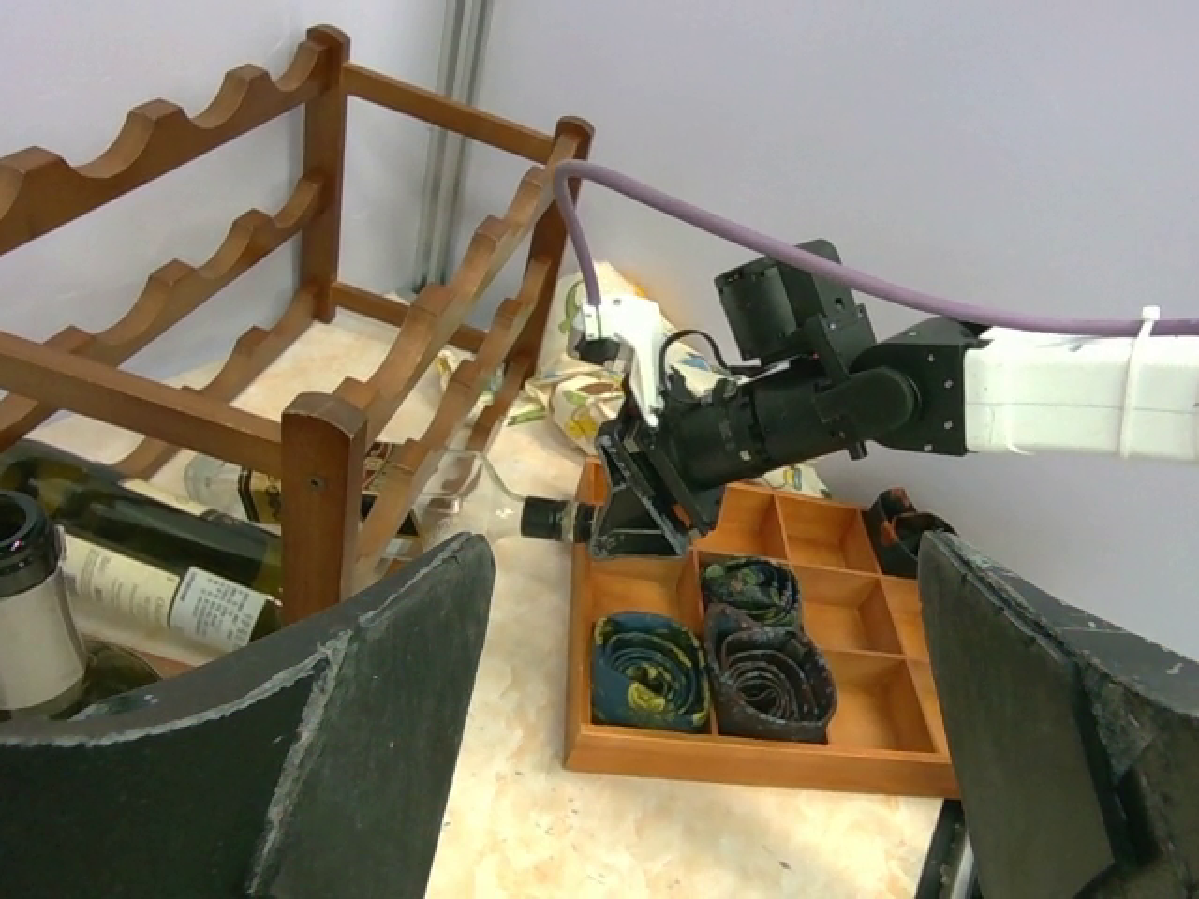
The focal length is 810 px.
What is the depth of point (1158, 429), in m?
0.349
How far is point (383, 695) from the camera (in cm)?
9.9
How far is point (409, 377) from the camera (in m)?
0.388
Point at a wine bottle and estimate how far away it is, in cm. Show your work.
Position in the image: (173, 566)
Opposite edges: (101, 608), (152, 485)
Span in the image = √((152 − 101)² + (608 − 485)²) = 133 px
Real span ≈ 7.4 cm
Depth = focal length × real span / span in the image = 810 × 7.4 / 133 = 45.1 cm
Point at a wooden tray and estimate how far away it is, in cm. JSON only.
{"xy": [885, 753], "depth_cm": 55.3}
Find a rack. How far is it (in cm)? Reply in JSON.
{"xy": [62, 375], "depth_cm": 32.4}
